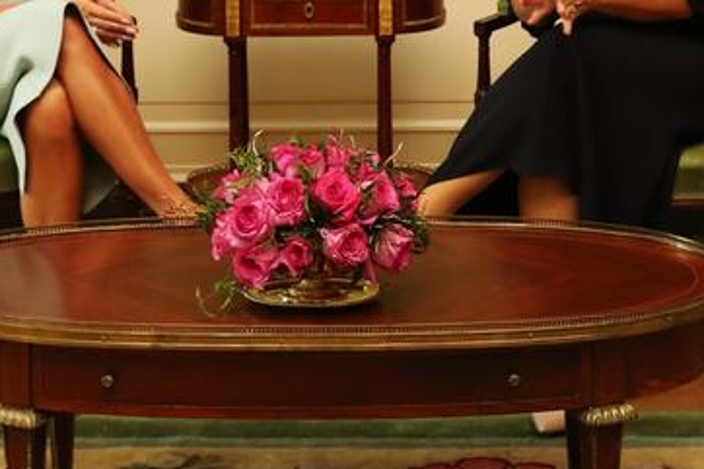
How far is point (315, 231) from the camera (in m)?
3.08
